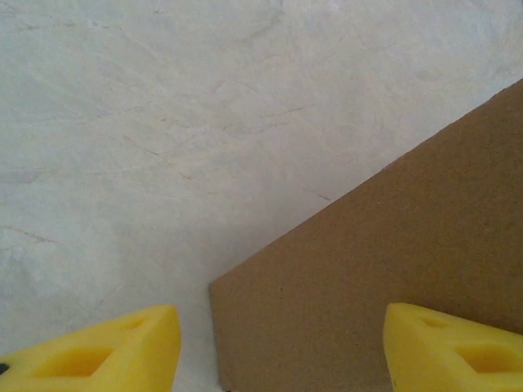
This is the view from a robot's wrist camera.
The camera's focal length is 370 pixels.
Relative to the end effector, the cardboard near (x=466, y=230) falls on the right.
